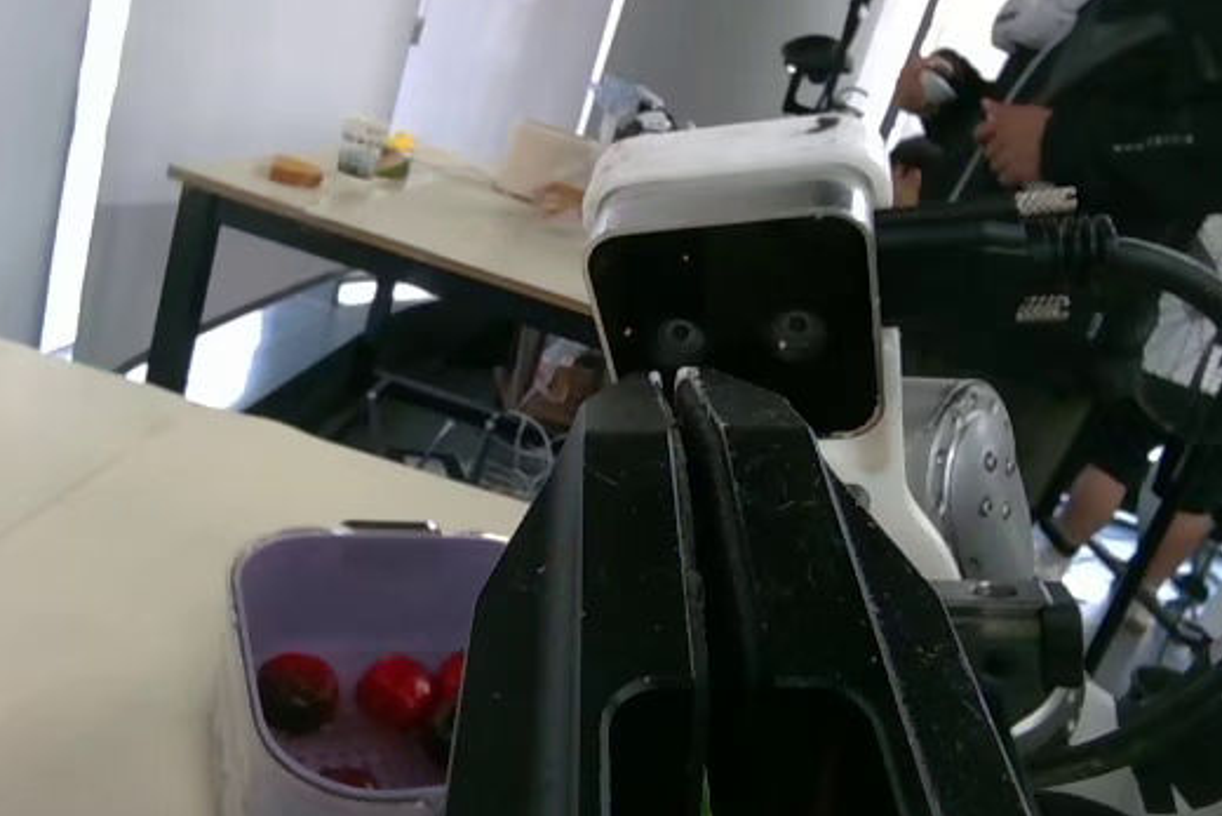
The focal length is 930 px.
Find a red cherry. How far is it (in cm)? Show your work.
Position in the image: (398, 694)
Endpoints: (371, 667), (423, 718)
Apparent size = √((423 - 371)² + (718 - 667)²) = 73 px
Real size ≈ 2.9 cm
Distance from the camera = focal length × real size / apparent size = 930 × 2.9 / 73 = 36.9 cm
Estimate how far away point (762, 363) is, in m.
0.15
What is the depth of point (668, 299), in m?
0.14
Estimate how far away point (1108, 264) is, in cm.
13.6
